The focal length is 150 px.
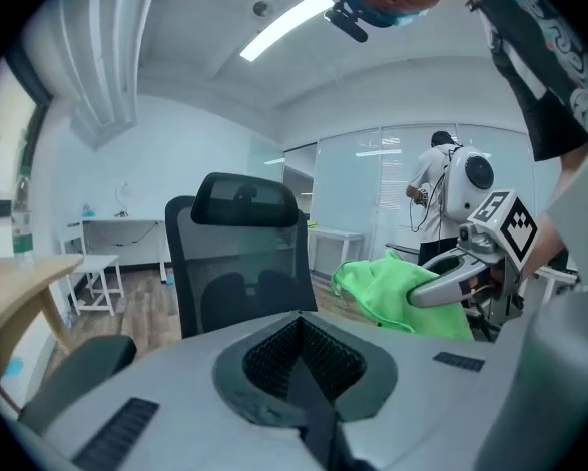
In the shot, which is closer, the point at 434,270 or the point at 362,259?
the point at 434,270

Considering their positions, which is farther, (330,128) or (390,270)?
(330,128)

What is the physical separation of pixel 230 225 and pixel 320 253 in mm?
2193

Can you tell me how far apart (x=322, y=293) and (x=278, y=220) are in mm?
1550

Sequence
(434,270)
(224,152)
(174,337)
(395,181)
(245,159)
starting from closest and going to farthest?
(434,270) → (174,337) → (395,181) → (224,152) → (245,159)

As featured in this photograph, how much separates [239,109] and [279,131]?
1015mm

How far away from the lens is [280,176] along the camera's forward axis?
3205 mm

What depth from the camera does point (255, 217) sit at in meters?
0.519

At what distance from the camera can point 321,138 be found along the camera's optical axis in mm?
2455

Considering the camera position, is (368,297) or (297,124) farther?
(297,124)

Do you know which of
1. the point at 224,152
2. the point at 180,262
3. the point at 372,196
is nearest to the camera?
the point at 180,262

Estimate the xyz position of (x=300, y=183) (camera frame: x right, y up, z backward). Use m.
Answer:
(0.125, 1.110, -3.143)

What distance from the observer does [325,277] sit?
7.695 ft

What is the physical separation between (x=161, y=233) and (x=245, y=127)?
7.627ft

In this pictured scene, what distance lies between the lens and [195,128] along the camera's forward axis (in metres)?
1.832

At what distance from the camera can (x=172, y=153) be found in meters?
1.677

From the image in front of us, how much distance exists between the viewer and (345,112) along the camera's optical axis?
6.863 ft

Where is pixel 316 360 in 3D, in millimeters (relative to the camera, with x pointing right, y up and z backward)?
(14, -80, -79)

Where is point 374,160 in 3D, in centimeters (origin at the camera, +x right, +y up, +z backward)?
(115.7, 109.5, -191.1)

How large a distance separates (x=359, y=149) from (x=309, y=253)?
1.921m

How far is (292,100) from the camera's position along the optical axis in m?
2.621

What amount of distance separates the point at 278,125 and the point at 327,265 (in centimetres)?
315.5

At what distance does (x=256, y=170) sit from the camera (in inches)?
108.68
